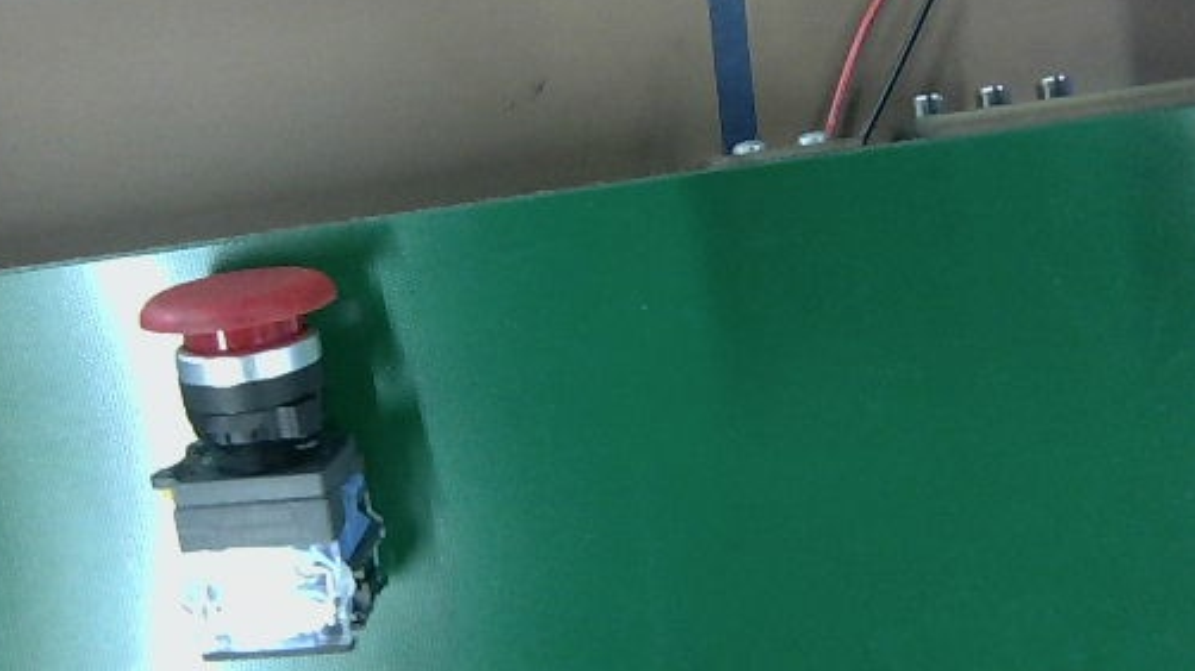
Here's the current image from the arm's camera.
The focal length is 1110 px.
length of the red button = 4.0 cm
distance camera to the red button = 23.0 cm
